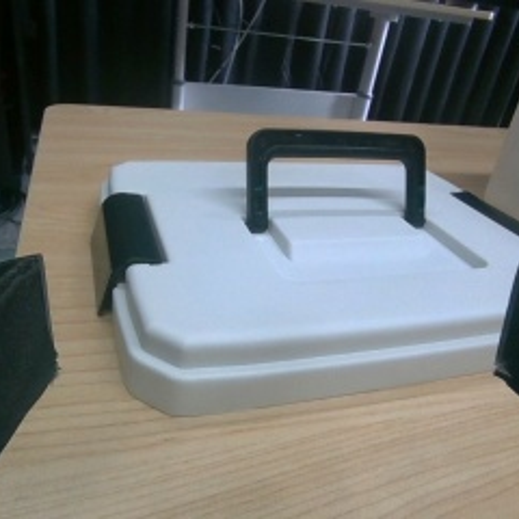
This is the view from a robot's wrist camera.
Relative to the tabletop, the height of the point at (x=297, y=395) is 0 cm.
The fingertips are 7 cm off the tabletop.
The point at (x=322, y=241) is 3 cm above the tabletop.
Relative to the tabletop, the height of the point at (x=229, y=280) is 3 cm.
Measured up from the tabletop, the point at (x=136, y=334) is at 2 cm.
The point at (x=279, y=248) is 2 cm above the tabletop.
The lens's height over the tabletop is 13 cm.
